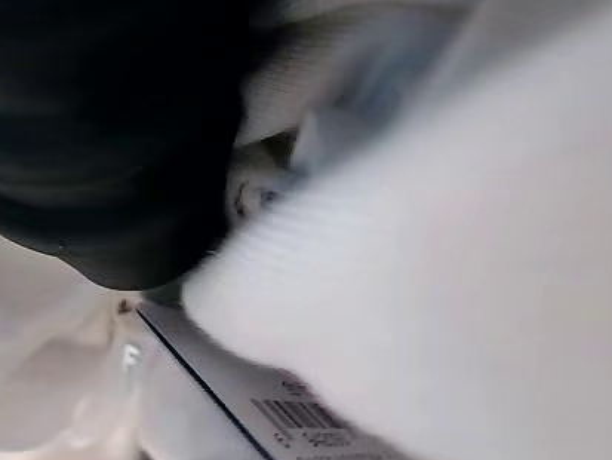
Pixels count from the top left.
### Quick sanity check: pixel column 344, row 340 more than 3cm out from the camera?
Yes.

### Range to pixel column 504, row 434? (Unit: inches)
2.4

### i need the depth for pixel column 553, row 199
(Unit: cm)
5.4

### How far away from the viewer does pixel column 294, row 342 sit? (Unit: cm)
6.6

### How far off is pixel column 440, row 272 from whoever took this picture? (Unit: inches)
2.4

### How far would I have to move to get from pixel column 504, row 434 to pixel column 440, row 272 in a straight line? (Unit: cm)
2.4

